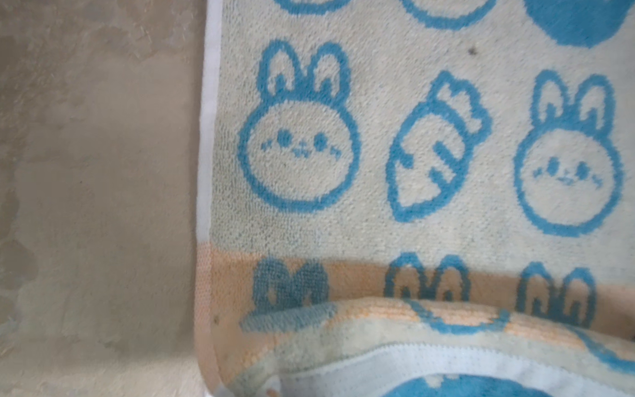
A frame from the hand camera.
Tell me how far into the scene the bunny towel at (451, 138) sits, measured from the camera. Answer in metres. 0.148m.
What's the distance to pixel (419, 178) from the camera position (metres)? 0.144m.
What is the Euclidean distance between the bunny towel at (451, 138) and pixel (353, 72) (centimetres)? 5.0cm.
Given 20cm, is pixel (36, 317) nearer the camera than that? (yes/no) Yes.
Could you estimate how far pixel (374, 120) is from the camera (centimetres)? 13.9cm.
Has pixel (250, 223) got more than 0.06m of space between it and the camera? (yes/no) Yes.
